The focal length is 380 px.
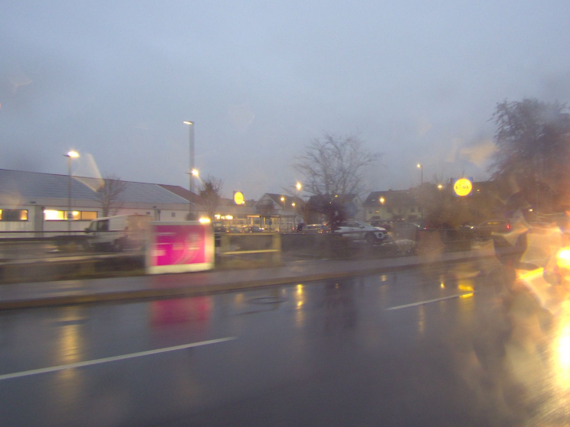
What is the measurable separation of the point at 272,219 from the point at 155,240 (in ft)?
101

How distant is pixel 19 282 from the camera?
8916 millimetres

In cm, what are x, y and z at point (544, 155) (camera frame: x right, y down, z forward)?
(3142, -682, 4357)

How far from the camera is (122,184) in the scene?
28.1 m

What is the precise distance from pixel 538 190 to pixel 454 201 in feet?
22.3

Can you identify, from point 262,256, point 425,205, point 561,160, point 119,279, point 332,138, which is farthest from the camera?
point 561,160

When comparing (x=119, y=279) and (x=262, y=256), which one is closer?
(x=119, y=279)

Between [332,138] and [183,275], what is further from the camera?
[332,138]

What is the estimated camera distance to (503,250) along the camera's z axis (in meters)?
18.2

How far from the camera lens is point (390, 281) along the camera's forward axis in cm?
1619

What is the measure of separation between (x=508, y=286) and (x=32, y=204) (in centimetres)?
3903

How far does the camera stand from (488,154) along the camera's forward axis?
156 ft

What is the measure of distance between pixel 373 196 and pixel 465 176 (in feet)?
67.4

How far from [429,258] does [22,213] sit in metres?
35.4

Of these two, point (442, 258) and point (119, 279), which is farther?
point (442, 258)

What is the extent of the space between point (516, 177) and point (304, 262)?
4145cm

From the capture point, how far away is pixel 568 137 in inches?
1667

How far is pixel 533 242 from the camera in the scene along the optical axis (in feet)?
74.9

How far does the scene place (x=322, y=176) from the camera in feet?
74.7

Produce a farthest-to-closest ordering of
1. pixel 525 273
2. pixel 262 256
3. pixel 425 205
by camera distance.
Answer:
pixel 425 205, pixel 262 256, pixel 525 273

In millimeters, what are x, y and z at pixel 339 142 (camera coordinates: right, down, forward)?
(3416, -4257, 23205)

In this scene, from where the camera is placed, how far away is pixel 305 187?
23039mm

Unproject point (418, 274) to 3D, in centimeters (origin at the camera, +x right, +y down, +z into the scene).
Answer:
(625, 275, 1730)
